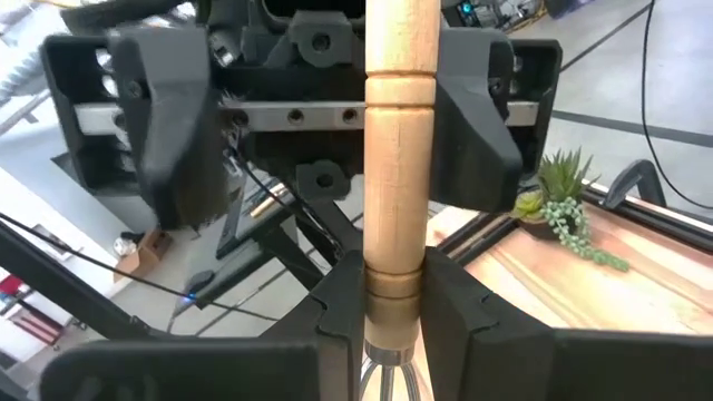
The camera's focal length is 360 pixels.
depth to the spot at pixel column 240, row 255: 1.155 meters
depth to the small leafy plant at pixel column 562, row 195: 0.537 meters
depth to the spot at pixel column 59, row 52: 0.119 meters
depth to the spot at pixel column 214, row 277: 1.134 meters
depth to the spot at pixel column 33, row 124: 5.021 meters
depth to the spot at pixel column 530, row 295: 0.534 meters
